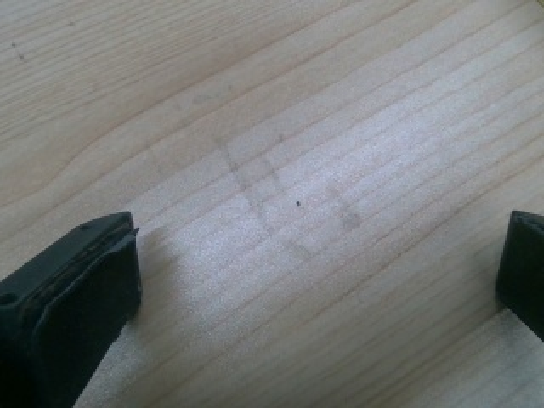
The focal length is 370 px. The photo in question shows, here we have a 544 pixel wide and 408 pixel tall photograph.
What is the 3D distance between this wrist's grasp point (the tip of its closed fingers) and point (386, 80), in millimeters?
50

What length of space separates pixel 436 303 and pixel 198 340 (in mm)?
63

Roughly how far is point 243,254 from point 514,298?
0.065 metres

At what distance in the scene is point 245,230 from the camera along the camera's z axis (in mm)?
102

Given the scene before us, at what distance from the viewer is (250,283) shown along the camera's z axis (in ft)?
0.323

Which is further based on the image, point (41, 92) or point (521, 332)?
point (41, 92)

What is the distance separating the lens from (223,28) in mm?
119

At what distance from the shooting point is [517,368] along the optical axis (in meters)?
0.092

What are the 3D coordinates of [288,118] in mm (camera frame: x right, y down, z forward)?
(5, -26, 110)

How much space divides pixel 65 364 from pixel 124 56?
0.305ft

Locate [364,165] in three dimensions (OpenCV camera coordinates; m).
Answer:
(0.027, -0.011, 0.106)

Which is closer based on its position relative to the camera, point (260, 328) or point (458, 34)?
point (260, 328)

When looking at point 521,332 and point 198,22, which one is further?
point 198,22

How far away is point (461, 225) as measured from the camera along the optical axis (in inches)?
3.98

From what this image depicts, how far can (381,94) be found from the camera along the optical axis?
0.112m

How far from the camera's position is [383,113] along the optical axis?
110 millimetres

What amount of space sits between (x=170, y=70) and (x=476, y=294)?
0.110 m

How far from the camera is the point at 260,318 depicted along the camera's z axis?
96 millimetres

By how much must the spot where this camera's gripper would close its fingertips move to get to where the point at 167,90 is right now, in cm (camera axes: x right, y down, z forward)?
(-4.5, -4.1, 0.1)

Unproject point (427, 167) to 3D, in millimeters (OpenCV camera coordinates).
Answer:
(45, -11, 106)

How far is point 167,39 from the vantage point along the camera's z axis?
0.389 ft

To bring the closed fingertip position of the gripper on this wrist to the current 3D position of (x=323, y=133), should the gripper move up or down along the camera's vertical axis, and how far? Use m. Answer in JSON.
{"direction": "up", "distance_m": 0.027}

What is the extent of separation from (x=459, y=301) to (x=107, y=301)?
0.086m

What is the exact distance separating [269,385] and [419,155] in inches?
2.96

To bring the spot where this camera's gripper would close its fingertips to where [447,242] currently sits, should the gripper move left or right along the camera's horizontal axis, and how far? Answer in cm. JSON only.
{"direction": "right", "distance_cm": 3.6}
